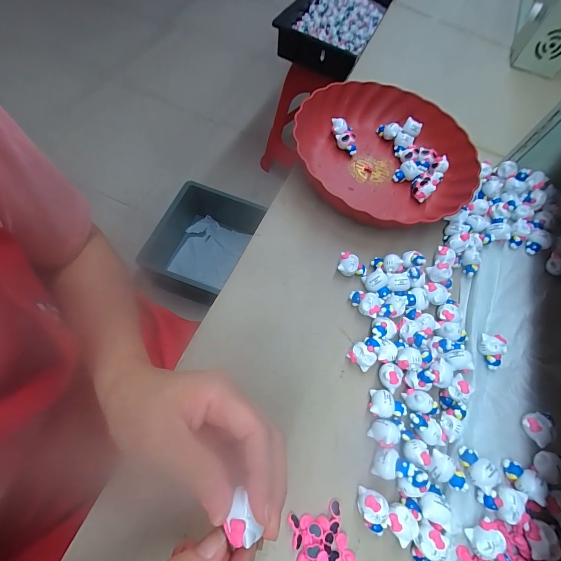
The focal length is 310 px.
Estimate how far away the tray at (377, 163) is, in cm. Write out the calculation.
Edges: (297, 154), (477, 154)
Real size ≈ 24.5 cm
Size in the image = 477 − 297 = 180 px
Distance = focal length × real size ÷ size in the image = 310 × 24.5 ÷ 180 = 42.2 cm
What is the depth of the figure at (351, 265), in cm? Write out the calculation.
Edges: (336, 268), (366, 268)
Real size ≈ 3.4 cm
Size in the image = 366 − 336 = 30 px
Distance = focal length × real size ÷ size in the image = 310 × 3.4 ÷ 30 = 35.1 cm
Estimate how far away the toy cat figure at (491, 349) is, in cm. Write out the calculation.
Edges: (494, 334), (494, 370)
Real size ≈ 3.6 cm
Size in the image = 370 − 334 = 36 px
Distance = focal length × real size ÷ size in the image = 310 × 3.6 ÷ 36 = 31.0 cm
